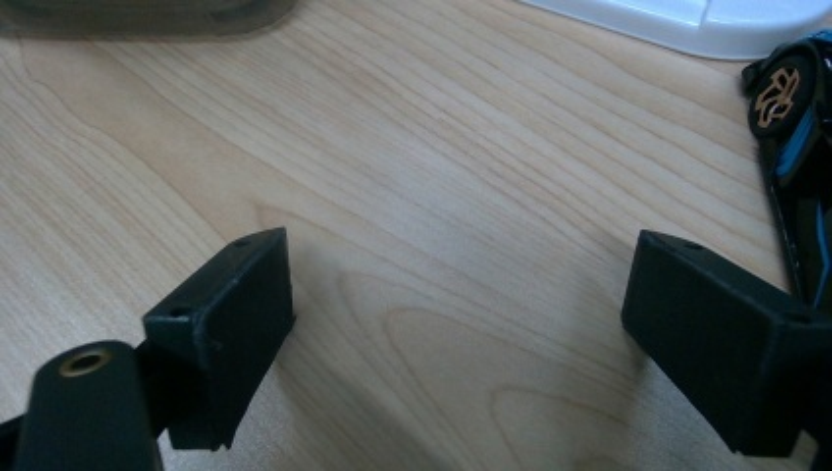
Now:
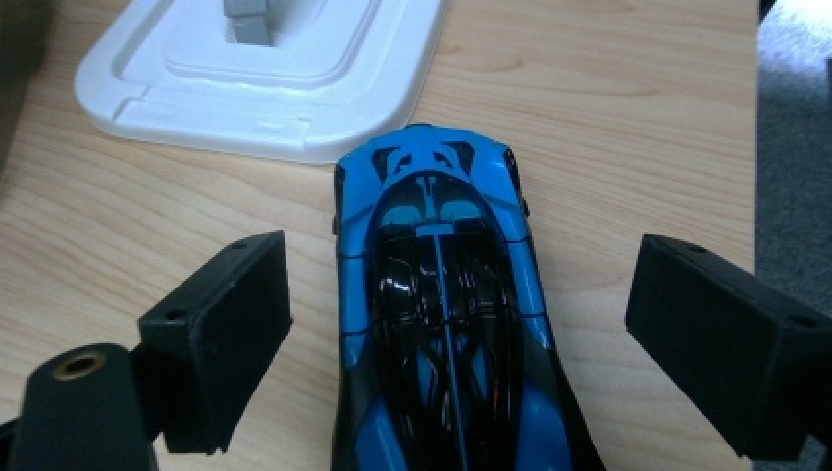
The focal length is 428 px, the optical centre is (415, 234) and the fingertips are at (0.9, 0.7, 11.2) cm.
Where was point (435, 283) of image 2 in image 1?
out of view
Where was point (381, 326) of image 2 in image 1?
out of view
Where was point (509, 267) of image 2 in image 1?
out of view
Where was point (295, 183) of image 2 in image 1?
[667, 71]
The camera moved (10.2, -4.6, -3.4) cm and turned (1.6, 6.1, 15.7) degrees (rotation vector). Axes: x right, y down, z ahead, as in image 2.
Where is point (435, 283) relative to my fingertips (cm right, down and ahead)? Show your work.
Same point in image 1: out of view, so can't triangulate
Estimated depth ≈ 12.3 cm
Right of the camera = (x − centre x) × depth / focal length = (435 − 415) × 12.3 / 428 = 0.6 cm
Down from the camera = (y − centre y) × depth / focal length = (283 − 234) × 12.3 / 428 = 1.4 cm
Offset = (right, down, depth) − fingertips = (0.6, 1.4, 12.3) − (0.9, 0.7, 11.2) = (-0.3, 0.7, 1.1) cm
Is that point where the fingertips would close? maybe
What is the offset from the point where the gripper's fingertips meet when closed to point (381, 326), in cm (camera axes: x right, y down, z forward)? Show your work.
Same point in image 1: out of view, so can't triangulate
Estimated depth ≈ 12.0 cm
Right of the camera = (x − centre x) × depth / focal length = (381 − 415) × 12.0 / 428 = -1.0 cm
Down from the camera = (y − centre y) × depth / focal length = (326 − 234) × 12.0 / 428 = 2.6 cm
Offset = (right, down, depth) − fingertips = (-1.0, 2.6, 12.0) − (0.9, 0.7, 11.2) = (-1.9, 1.9, 0.8) cm
Is that point where the fingertips would close? no
